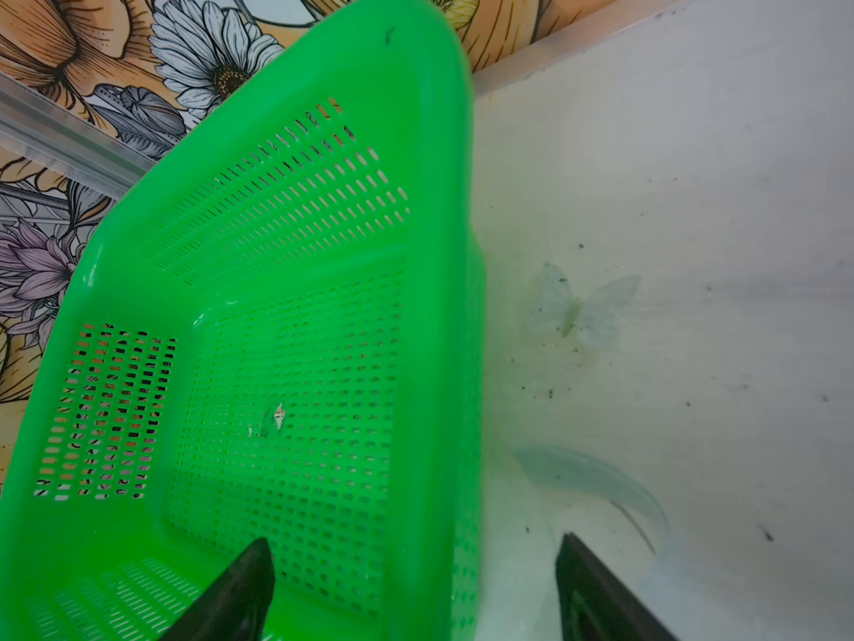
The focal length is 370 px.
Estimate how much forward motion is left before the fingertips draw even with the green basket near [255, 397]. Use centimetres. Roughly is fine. About 17 cm.
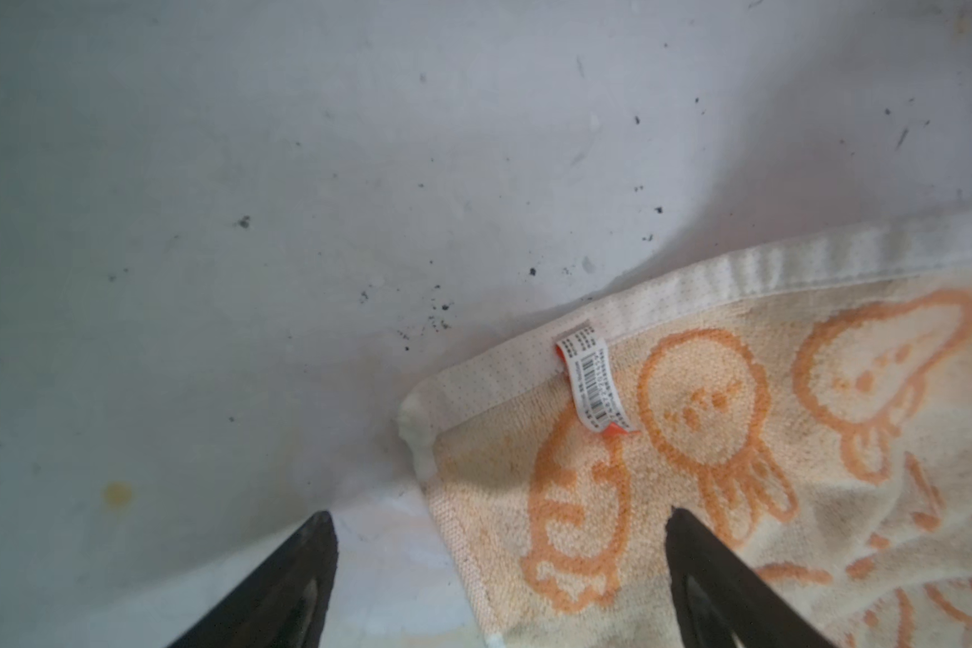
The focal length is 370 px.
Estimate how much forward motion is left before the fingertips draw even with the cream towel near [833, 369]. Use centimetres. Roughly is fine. About 5 cm.
